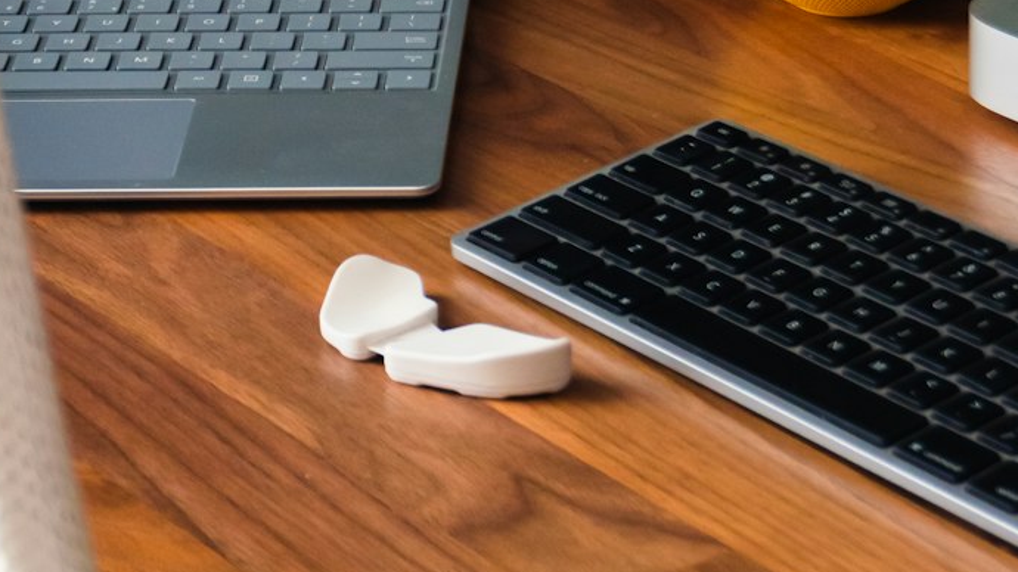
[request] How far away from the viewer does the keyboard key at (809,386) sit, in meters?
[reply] 1.12 meters
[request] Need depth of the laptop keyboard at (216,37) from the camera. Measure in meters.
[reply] 1.36 meters
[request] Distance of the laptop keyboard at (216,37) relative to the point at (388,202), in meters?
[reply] 0.13 meters
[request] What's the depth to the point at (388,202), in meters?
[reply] 1.26 meters
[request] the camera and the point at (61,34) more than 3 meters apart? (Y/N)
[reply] N
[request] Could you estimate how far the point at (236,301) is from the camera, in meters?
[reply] 1.21 meters
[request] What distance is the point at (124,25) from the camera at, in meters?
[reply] 1.37 meters
